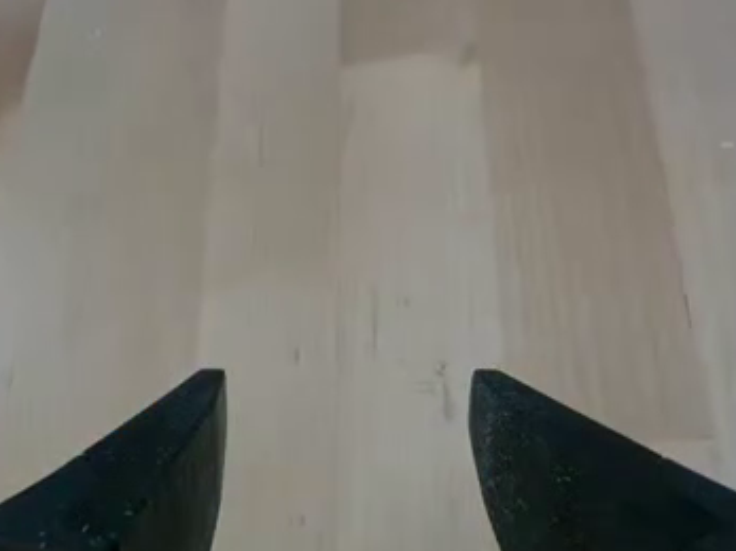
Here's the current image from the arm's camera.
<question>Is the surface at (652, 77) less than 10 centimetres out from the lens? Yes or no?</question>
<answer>No</answer>
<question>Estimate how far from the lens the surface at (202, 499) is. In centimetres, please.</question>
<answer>8.5 centimetres</answer>
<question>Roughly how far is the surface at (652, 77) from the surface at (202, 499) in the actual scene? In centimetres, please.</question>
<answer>19.2 centimetres</answer>
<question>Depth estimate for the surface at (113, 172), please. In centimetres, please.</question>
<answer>25.3 centimetres</answer>
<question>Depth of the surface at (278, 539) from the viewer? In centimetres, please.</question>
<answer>19.2 centimetres</answer>
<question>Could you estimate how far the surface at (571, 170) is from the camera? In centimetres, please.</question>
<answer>21.3 centimetres</answer>
